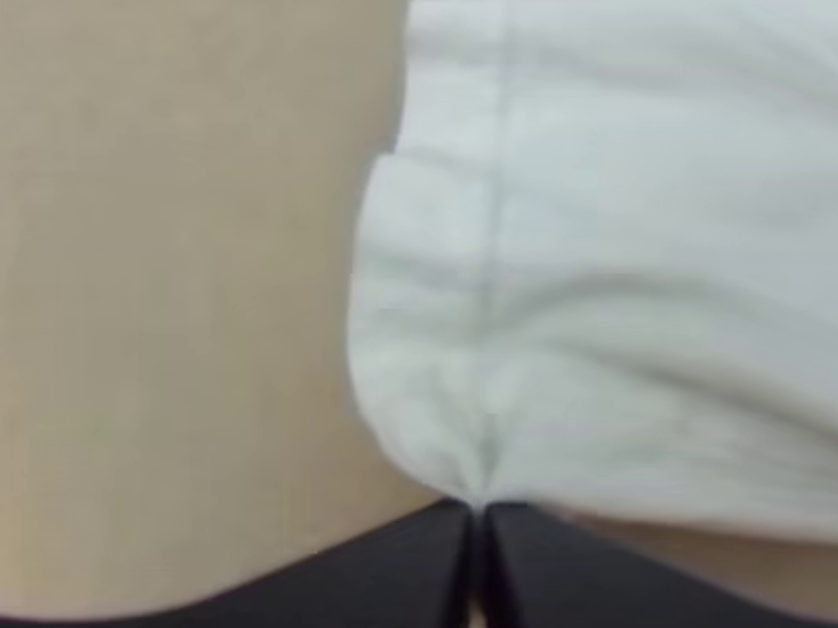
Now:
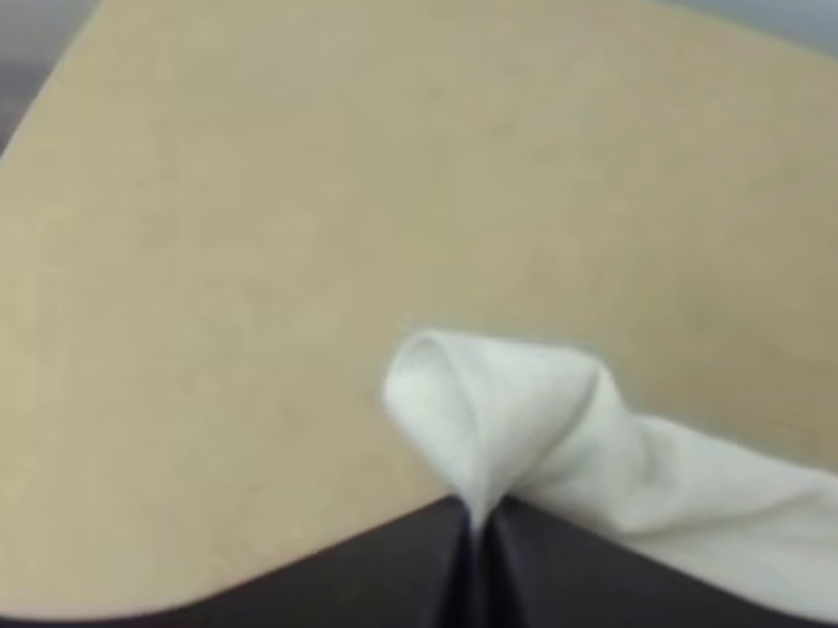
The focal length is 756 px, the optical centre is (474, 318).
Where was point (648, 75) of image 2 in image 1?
out of view
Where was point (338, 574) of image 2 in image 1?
on the gripper
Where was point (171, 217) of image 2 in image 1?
out of view
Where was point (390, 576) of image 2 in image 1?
on the gripper
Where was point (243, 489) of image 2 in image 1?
out of view
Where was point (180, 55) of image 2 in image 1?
out of view
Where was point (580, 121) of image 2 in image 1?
out of view
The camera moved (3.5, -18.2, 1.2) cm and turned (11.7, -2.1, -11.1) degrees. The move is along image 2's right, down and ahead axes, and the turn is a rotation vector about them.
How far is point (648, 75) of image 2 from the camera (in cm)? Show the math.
Match in image 1: out of view, so can't triangulate
Depth by eye ≈ 28.0 cm
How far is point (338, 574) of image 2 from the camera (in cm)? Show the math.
Match in image 1: it moves with the camera, so can't triangulate
Depth by eye ≈ 6.9 cm
